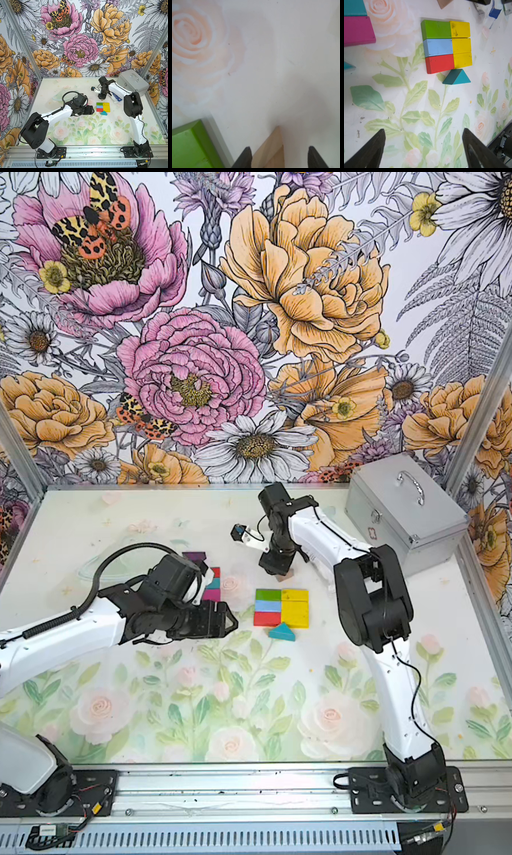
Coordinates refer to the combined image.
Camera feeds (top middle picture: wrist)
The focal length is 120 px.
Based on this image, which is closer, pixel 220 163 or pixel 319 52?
pixel 319 52

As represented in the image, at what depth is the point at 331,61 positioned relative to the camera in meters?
0.11

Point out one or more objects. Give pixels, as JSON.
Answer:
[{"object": "tan triangle", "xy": [272, 149]}]

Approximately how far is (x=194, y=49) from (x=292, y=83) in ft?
0.30

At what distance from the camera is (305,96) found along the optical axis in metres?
0.12

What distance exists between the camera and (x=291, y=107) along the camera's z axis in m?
0.12

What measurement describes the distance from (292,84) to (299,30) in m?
0.05

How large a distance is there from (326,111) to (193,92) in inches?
5.17

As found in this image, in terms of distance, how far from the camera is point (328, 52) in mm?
109

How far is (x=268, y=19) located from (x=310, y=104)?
87 mm

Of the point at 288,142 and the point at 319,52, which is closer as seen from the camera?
the point at 319,52

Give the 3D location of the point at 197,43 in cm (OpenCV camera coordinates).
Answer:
(-4.8, -3.2, 11.5)

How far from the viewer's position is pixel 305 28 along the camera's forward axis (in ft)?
0.35

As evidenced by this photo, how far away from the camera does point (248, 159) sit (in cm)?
8.7

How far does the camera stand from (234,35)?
112 millimetres

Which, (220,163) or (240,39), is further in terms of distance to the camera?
(220,163)

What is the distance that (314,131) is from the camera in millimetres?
127

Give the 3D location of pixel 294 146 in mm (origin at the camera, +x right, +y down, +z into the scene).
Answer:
(44, 64, 131)
